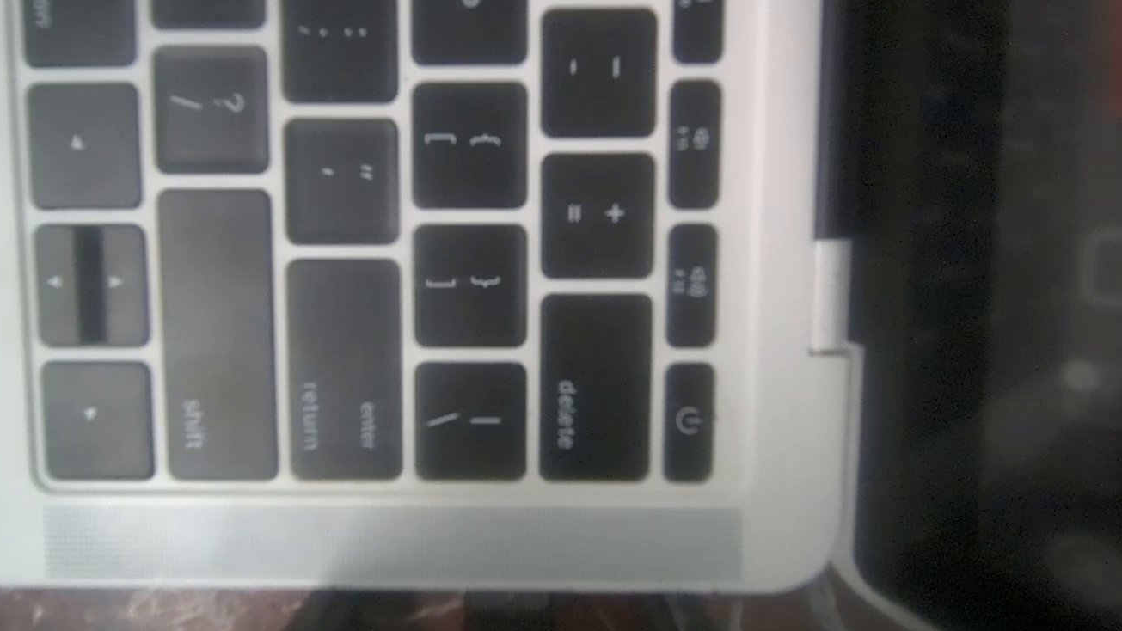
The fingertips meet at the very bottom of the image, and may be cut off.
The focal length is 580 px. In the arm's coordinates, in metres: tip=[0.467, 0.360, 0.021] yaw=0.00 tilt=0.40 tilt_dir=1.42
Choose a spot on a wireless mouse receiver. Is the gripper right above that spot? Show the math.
Wireless mouse receiver: at (507, 620)
Where the gripper would land: (501, 606)
Offset right in the image ≈ 0.000 m
Offset up in the image ≈ 0.001 m
Image right, in the arm's axes = (cos(yaw), sin(yaw)) = (cos(0.00), sin(0.00)) = (1.000, 0.000)
Image up, in the arm's axes = (-sin(yaw), cos(yaw)) = (0.000, 1.000)
Move = offset right × image right + offset up × image up = 0.000 × (1.000, 0.000) + 0.001 × (0.000, 1.000) = (0.000, 0.001) m
New position = tip + move = (0.467, 0.360) + (0.000, 0.001) = (0.467, 0.361) m
Length of the move = √(0.000² + 0.001²) = 0.001 m
Lined up (within 0.02 m)? 0.001 < 0.02, so yes
